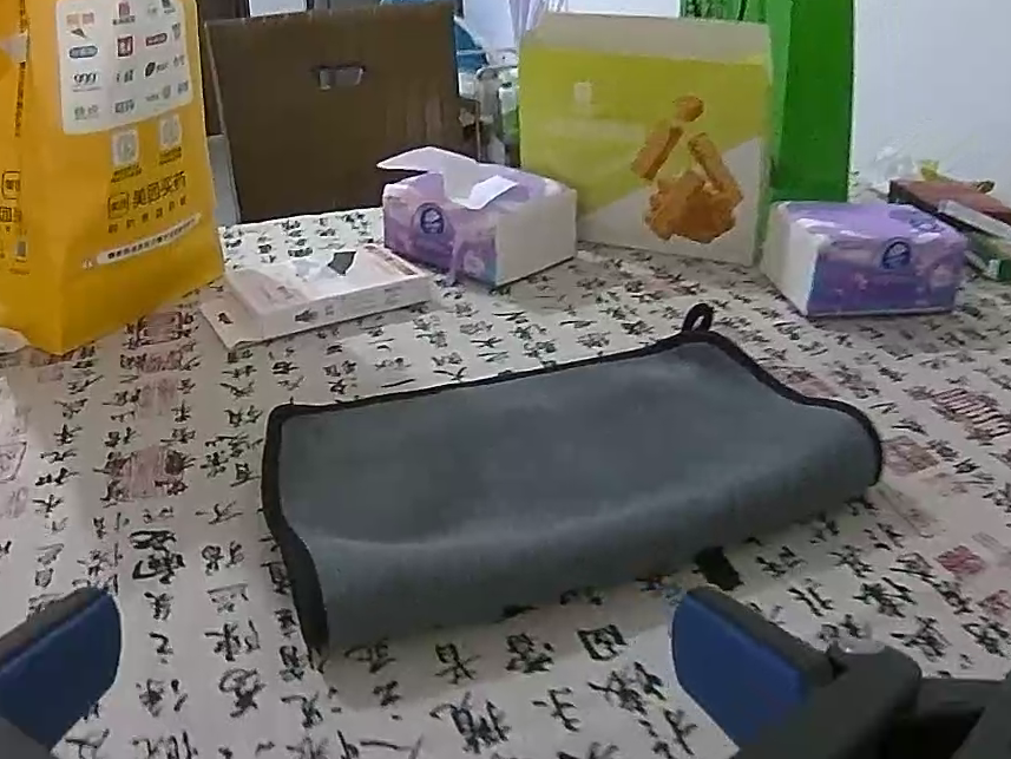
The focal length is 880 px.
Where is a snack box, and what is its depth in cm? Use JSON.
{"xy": [647, 137], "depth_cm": 68.7}
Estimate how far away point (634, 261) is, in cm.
71.7
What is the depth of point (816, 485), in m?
0.389
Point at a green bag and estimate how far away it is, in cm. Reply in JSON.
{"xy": [794, 66], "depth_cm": 68.1}
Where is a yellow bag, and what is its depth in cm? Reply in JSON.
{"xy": [92, 125], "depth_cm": 55.9}
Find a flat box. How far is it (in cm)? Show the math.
Position in the image: (316, 296)
Edge pixels: (203, 314), (408, 265)
Span in the image = √((408 - 203)² + (314 - 265)²) = 211 px
Actual span ≈ 16.1 cm
Depth = focal length · actual span / span in the image = 880 · 16.1 / 211 = 67.1 cm
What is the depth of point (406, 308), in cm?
65.0
